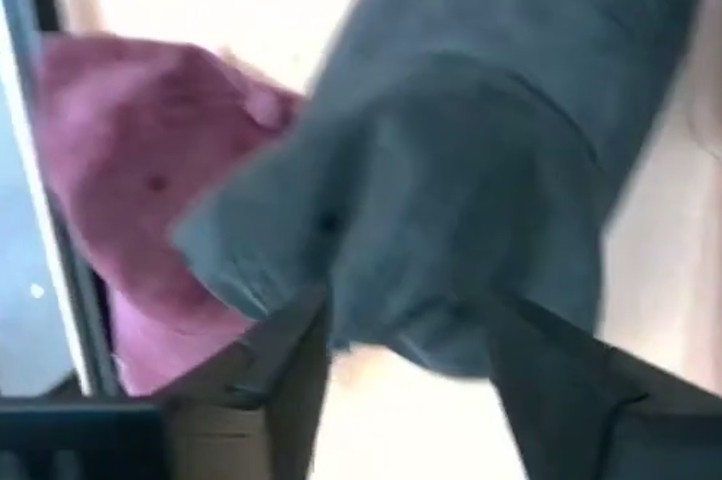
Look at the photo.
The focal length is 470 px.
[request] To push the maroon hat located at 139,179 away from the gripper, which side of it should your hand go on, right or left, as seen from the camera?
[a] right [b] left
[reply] [a]
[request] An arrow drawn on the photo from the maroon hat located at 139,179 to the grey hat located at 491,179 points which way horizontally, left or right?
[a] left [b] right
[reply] [b]
